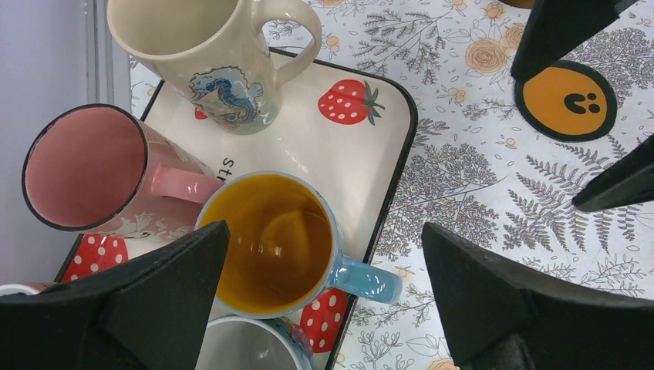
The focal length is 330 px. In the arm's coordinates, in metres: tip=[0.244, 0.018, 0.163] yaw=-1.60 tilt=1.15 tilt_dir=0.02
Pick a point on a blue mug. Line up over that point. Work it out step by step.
Blue mug: pixel (267, 242)
Going straight down, the gripper lands at: (332, 240)
Error right in the picture: about -0.069 m
Error up in the picture: about 0.012 m
Picture right, in the arm's axes = (cos(yaw), sin(yaw)) = (cos(-1.60), sin(-1.60)) = (-0.029, -1.000)
Picture up, in the arm's axes = (-sin(yaw), cos(yaw)) = (1.000, -0.029)
Move = error right * picture right + error up * picture up = -0.069 * (-0.029, -1.000) + 0.012 * (1.000, -0.029) = (0.014, 0.069) m
Target = tip + move = (0.244, 0.018) + (0.014, 0.069) = (0.258, 0.087) m
Distance to move = sqrt(0.014^2 + 0.069^2) = 0.070 m
Lined up to begin with (within 0.02 m)? 0.070 >= 0.02, so no
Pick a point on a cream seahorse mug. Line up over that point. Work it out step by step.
Cream seahorse mug: pixel (224, 66)
Going straight down, the gripper lands at: (332, 240)
Error right in the picture: about -0.072 m
Error up in the picture: about 0.117 m
Picture right, in the arm's axes = (cos(yaw), sin(yaw)) = (cos(-1.60), sin(-1.60)) = (-0.029, -1.000)
Picture up, in the arm's axes = (-sin(yaw), cos(yaw)) = (1.000, -0.029)
Move = error right * picture right + error up * picture up = -0.072 * (-0.029, -1.000) + 0.117 * (1.000, -0.029) = (0.119, 0.069) m
Target = tip + move = (0.244, 0.018) + (0.119, 0.069) = (0.363, 0.087) m
Distance to move = sqrt(0.119^2 + 0.069^2) = 0.138 m
Lined up to begin with (within 0.02 m)? 0.138 >= 0.02, so no
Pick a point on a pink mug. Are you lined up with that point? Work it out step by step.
Pink mug: pixel (85, 166)
Going straight down, the gripper lands at: (332, 240)
Error right in the picture: about -0.190 m
Error up in the picture: about 0.061 m
Picture right, in the arm's axes = (cos(yaw), sin(yaw)) = (cos(-1.60), sin(-1.60)) = (-0.029, -1.000)
Picture up, in the arm's axes = (-sin(yaw), cos(yaw)) = (1.000, -0.029)
Move = error right * picture right + error up * picture up = -0.190 * (-0.029, -1.000) + 0.061 * (1.000, -0.029) = (0.067, 0.188) m
Target = tip + move = (0.244, 0.018) + (0.067, 0.188) = (0.311, 0.206) m
Distance to move = sqrt(0.067^2 + 0.188^2) = 0.200 m
Lined up (within 0.02 m)? 0.200 >= 0.02, so no
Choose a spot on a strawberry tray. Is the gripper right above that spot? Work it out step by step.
Strawberry tray: pixel (324, 153)
Going straight down, the gripper lands at: (332, 240)
Error right in the picture: about -0.019 m
Error up in the picture: about 0.097 m
Picture right, in the arm's axes = (cos(yaw), sin(yaw)) = (cos(-1.60), sin(-1.60)) = (-0.029, -1.000)
Picture up, in the arm's axes = (-sin(yaw), cos(yaw)) = (1.000, -0.029)
Move = error right * picture right + error up * picture up = -0.019 * (-0.029, -1.000) + 0.097 * (1.000, -0.029) = (0.098, 0.016) m
Target = tip + move = (0.244, 0.018) + (0.098, 0.016) = (0.342, 0.034) m
Distance to move = sqrt(0.098^2 + 0.016^2) = 0.099 m
Lined up (within 0.02 m)? 0.099 >= 0.02, so no
